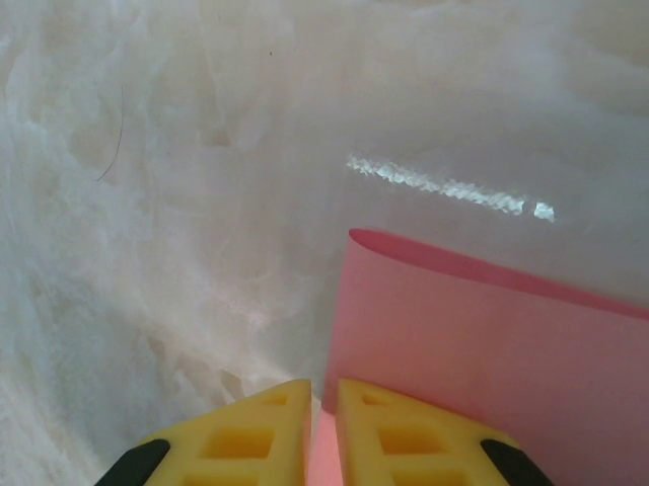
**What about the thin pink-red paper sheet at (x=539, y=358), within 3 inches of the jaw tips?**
yes

